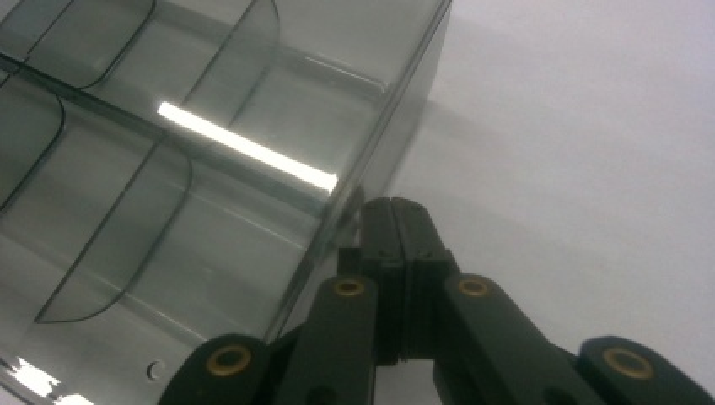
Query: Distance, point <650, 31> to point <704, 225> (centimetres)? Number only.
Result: 10.7
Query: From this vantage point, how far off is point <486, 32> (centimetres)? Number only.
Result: 19.9
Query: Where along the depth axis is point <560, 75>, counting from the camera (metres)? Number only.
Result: 0.188
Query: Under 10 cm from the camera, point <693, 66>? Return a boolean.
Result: False
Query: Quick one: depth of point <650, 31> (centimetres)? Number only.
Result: 19.4
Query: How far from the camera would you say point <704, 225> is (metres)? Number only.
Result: 0.160
